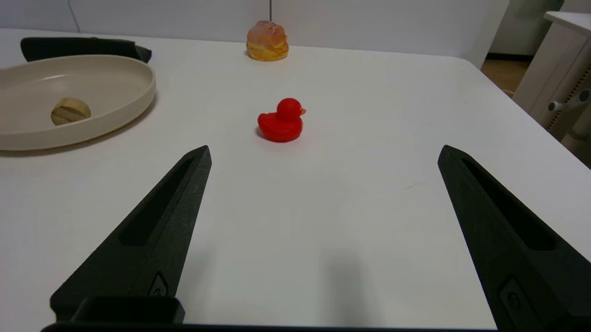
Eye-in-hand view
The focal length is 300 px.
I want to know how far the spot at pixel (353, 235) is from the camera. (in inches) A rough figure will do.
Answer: ~10 inches.
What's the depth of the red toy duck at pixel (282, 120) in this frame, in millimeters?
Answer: ~339 millimeters.
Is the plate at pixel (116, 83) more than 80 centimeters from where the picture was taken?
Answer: Nope.
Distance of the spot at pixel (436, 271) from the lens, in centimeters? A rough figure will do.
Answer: ~22 centimeters.
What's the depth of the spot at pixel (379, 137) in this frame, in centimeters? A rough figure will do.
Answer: ~36 centimeters.
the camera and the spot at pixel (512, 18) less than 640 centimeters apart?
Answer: Yep.
